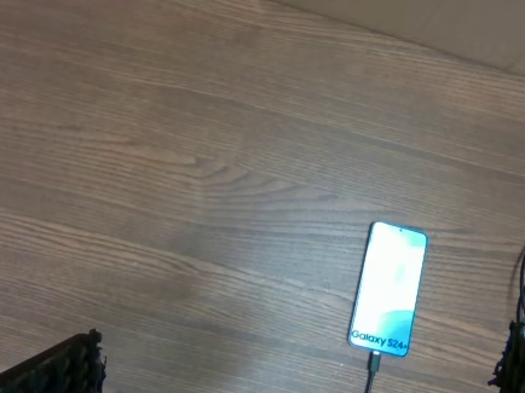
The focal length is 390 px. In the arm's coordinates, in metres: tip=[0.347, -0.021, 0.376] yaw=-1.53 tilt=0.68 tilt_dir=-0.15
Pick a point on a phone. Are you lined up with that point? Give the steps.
Phone: at (398, 243)
Where the gripper would land if lowered vertically: (238, 313)
Error right in the image: about 0.199 m
Error up in the image: about 0.088 m
Image right, in the arm's axes = (cos(yaw), sin(yaw)) = (cos(-1.53), sin(-1.53)) = (0.041, -0.999)
Image up, in the arm's axes = (-sin(yaw), cos(yaw)) = (0.999, 0.041)
Move = error right * image right + error up * image up = 0.199 * (0.041, -0.999) + 0.088 * (0.999, 0.041) = (0.096, -0.195) m
Goal = tip + move = (0.347, -0.021) + (0.096, -0.195) = (0.443, -0.216) m
Length of the move = sqrt(0.096^2 + (-0.195)^2) = 0.217 m
Lined up (within 0.02 m)? 0.217 >= 0.02, so no
